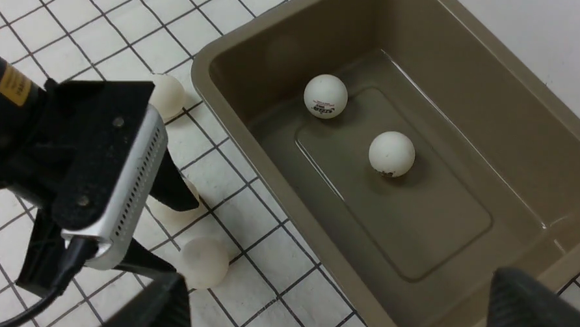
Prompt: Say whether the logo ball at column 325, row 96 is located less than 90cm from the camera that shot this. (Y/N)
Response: Y

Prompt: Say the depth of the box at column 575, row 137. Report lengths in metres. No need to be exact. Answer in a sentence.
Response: The box at column 575, row 137 appears at a camera distance of 0.44m.

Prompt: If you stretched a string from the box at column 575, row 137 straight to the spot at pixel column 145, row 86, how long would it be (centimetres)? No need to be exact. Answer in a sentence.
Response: The distance separating the box at column 575, row 137 and the spot at pixel column 145, row 86 is roughly 32cm.

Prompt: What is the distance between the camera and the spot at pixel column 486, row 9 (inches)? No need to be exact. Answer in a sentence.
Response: Measured from the camera, the spot at pixel column 486, row 9 is 19in away.

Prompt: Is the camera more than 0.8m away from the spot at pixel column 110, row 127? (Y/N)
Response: N

